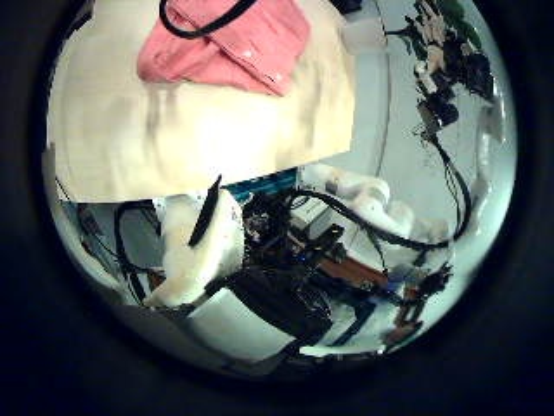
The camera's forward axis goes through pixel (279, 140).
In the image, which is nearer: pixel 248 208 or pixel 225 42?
pixel 225 42

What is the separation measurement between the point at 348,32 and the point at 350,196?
717mm

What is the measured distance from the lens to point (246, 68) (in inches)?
8.91

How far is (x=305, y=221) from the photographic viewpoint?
107.3cm

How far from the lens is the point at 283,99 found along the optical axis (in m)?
0.34

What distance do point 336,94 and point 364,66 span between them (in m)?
0.79

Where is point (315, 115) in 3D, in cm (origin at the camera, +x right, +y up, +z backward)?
(12.9, 8.8, -44.6)

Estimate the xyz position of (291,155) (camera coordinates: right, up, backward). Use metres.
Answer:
(0.039, -0.045, -0.400)

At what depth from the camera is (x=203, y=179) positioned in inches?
9.45

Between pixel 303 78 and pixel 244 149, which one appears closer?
pixel 244 149

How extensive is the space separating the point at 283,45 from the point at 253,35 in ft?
0.23

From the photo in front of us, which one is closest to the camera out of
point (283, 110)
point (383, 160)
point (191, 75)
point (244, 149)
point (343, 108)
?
point (191, 75)

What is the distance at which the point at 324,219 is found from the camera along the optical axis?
1.20 meters

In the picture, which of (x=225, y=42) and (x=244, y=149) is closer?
(x=225, y=42)

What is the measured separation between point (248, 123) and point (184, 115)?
0.13 m

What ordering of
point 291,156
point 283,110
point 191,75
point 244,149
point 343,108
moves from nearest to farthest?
point 191,75 < point 244,149 < point 283,110 < point 291,156 < point 343,108

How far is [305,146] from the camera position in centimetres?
43.7

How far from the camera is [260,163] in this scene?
12.99 inches

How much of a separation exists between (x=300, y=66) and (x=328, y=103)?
19.6 centimetres

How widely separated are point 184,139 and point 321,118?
16.91 inches

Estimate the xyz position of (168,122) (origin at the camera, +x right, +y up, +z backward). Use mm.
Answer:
(-192, 32, -183)

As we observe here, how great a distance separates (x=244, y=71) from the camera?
0.23 metres

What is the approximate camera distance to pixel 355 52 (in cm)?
53.6
